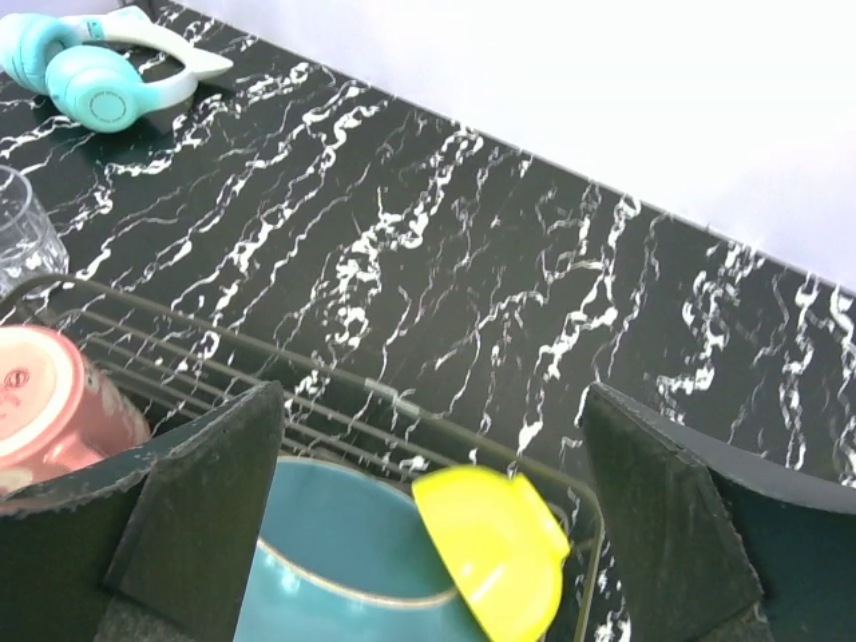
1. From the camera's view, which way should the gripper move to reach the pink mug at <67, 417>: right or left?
left
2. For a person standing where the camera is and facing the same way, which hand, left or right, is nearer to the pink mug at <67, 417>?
left
